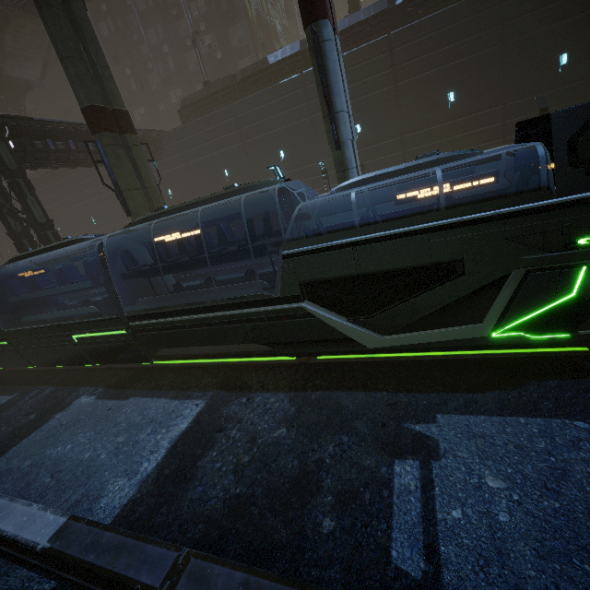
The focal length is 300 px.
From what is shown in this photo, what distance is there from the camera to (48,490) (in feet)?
26.4

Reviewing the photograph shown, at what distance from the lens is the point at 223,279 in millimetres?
11703

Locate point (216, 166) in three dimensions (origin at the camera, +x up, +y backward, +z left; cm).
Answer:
(1137, -2608, 697)

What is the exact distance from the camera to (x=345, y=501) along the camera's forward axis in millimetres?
5715

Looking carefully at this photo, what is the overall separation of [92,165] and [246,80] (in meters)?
13.5

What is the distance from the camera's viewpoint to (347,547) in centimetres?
502

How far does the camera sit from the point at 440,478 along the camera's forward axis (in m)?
5.65

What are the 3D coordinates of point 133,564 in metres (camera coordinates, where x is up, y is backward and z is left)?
(-4.53, -4.96, 2.72)

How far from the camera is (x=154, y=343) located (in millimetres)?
10734

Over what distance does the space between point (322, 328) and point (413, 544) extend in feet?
15.5

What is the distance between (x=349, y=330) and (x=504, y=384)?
4.00 meters

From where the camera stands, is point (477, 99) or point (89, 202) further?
point (89, 202)

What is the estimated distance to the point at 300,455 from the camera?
6961 millimetres

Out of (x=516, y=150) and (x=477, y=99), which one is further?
(x=477, y=99)

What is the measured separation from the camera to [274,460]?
7031mm

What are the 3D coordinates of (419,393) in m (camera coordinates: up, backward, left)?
(-2.59, -7.78, -3.29)

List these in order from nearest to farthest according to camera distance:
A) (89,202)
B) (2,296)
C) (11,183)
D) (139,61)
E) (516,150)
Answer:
(516,150), (2,296), (11,183), (89,202), (139,61)

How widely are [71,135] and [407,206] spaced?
72.8 ft

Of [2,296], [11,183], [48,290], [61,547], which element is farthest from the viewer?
[11,183]

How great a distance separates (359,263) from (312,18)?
8.09m

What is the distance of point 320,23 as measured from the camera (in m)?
9.09

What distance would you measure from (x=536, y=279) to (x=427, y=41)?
64.3 feet
